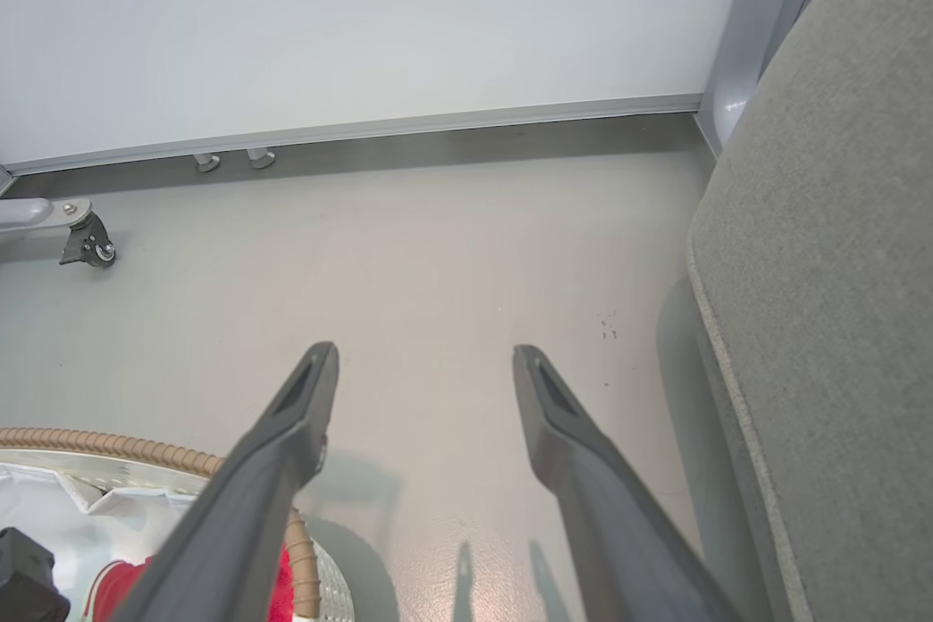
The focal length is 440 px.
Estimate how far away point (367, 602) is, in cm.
30.2
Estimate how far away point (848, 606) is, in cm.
14.7
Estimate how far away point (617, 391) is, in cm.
36.0
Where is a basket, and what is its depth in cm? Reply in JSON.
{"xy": [109, 461], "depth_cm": 25.2}
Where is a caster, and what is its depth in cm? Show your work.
Position in the image: (89, 248)
Endpoints: (87, 262), (92, 213)
Span in pixels = sqrt((92 - 87)^2 + (262 - 213)^2) = 49 px
Real span ≈ 6.2 cm
Depth = focal length * real span / span in pixels = 440 * 6.2 / 49 = 55.7 cm
